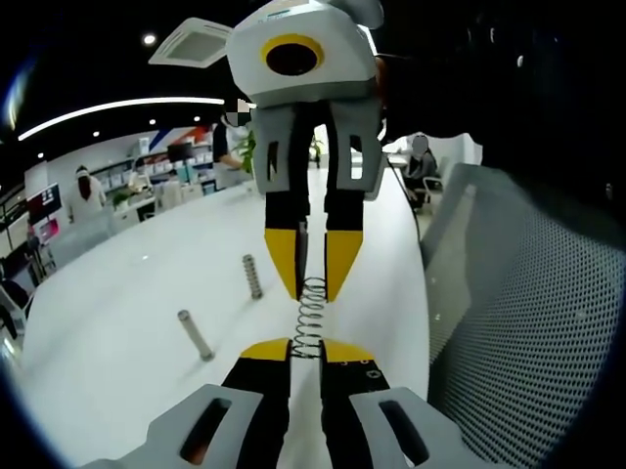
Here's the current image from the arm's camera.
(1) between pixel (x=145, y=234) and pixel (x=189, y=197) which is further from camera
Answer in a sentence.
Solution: Ranking pixel (x=145, y=234) and pixel (x=189, y=197) by depth, the farther comes out as pixel (x=189, y=197).
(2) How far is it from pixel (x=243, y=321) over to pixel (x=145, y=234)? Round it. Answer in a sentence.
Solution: Pixel (x=243, y=321) and pixel (x=145, y=234) are 0.69 m apart.
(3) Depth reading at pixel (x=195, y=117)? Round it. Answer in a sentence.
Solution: From the viewpoint of this photo, pixel (x=195, y=117) is 3.94 m away.
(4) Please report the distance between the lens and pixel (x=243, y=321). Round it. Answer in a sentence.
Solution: Pixel (x=243, y=321) is at a depth of 0.21 m.
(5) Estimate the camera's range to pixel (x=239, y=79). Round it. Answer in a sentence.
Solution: From the viewpoint of this photo, pixel (x=239, y=79) is 0.08 m away.
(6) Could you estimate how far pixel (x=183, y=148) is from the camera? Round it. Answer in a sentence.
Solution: Pixel (x=183, y=148) lies at roughly 3.09 m from the camera.
